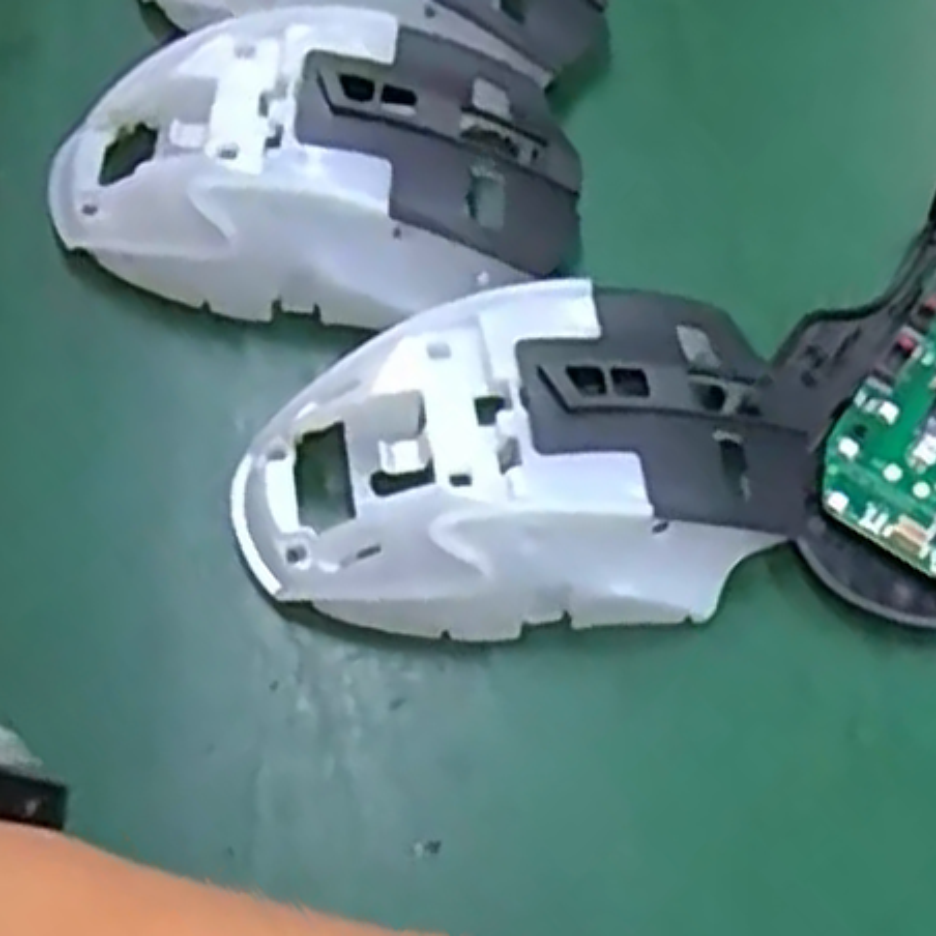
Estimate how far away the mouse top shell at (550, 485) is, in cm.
28.7
